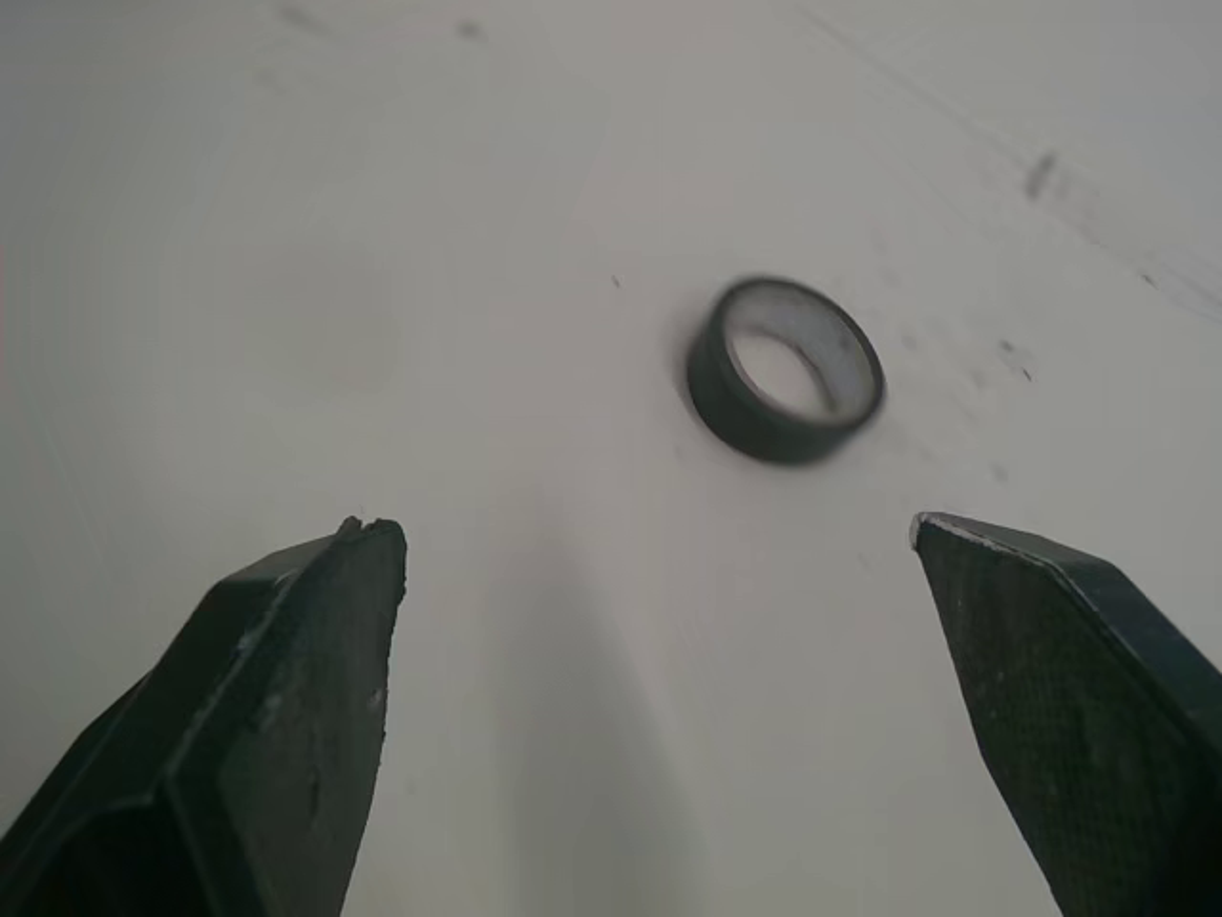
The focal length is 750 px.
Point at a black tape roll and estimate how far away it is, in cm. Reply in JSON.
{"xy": [783, 310], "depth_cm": 19.8}
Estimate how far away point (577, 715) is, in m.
0.136
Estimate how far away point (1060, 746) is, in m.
0.069
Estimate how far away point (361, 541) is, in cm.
8.7
